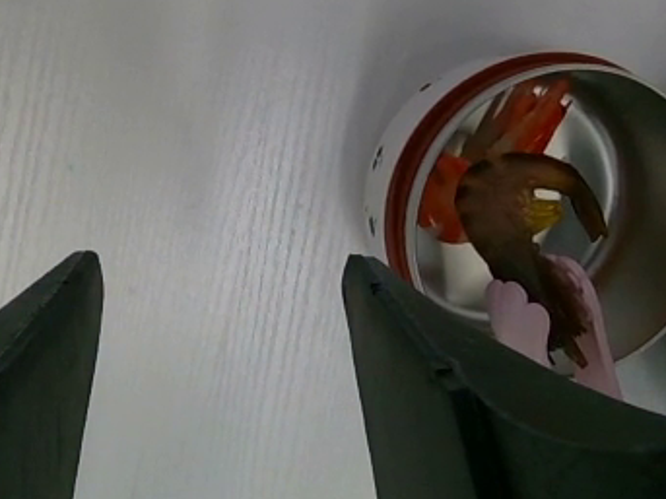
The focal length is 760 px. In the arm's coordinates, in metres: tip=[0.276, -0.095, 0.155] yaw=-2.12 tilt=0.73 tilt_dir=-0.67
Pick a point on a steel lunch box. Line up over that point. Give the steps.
Steel lunch box: at (643, 164)
Where the gripper would land: (191, 176)
Error right in the picture ≈ 0.169 m
Error up in the picture ≈ 0.007 m
Picture right, in the arm's axes = (cos(yaw), sin(yaw)) = (cos(-2.12), sin(-2.12)) = (-0.522, -0.853)
Picture up, in the arm's axes = (-sin(yaw), cos(yaw)) = (0.853, -0.522)
Move = error right · picture right + error up · picture up = 0.169 · (-0.522, -0.853) + 0.007 · (0.853, -0.522) = (-0.082, -0.148) m
Target = tip + move = (0.276, -0.095) + (-0.082, -0.148) = (0.194, -0.243) m
Distance to move = √((-0.082)² + (-0.148)²) = 0.169 m
Lined up before moving (within 0.02 m)? 0.169 ≥ 0.02, so no
